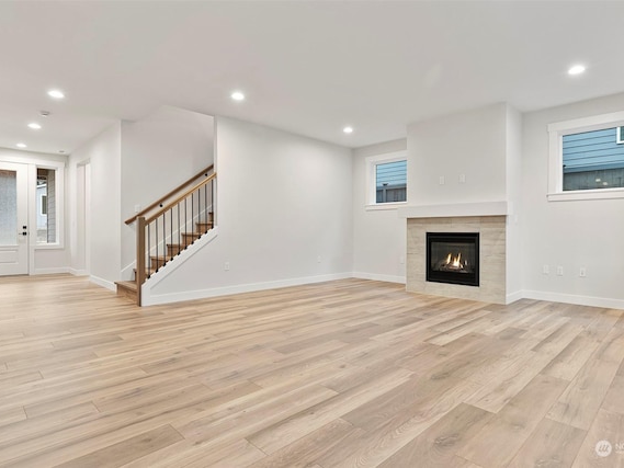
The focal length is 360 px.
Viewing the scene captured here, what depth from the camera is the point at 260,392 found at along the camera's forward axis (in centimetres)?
216

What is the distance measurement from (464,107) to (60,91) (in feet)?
17.2

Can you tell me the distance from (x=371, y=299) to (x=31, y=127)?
20.8 feet

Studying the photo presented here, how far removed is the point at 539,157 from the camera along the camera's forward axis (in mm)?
4949

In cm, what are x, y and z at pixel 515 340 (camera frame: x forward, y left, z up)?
(312, -181, -94)

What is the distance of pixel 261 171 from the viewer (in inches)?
235

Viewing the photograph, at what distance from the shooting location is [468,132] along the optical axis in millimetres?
5049

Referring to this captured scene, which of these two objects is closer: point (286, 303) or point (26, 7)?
point (26, 7)

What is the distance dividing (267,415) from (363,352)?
1168mm

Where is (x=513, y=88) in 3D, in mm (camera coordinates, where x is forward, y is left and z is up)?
(4195, -2408, 1739)

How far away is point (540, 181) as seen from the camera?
194 inches

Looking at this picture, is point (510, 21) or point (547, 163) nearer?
point (510, 21)

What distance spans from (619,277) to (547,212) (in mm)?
1148

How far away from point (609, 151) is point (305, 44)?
4203 millimetres

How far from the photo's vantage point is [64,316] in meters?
4.22

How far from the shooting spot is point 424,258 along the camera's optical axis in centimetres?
555

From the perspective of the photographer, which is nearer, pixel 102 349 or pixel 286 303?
pixel 102 349

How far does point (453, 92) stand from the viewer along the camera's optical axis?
172 inches

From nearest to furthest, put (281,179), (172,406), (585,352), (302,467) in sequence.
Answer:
(302,467) < (172,406) < (585,352) < (281,179)

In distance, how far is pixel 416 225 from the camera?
5.67 m

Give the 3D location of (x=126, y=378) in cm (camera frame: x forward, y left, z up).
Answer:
(240, 121, -95)

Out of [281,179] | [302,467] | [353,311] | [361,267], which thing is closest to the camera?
[302,467]

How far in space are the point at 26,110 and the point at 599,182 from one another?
798 cm
